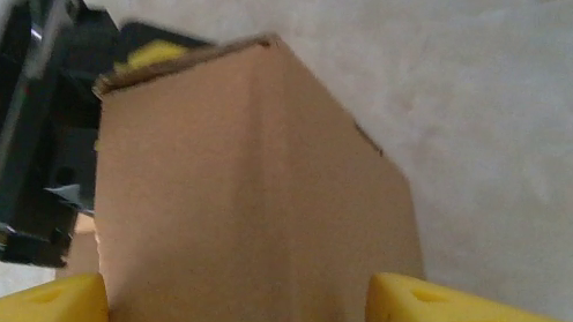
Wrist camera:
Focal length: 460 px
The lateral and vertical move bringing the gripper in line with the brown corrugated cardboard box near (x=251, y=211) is 0.1 in right and 0.8 in up.
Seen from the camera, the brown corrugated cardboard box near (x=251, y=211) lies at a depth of 3.4 in.
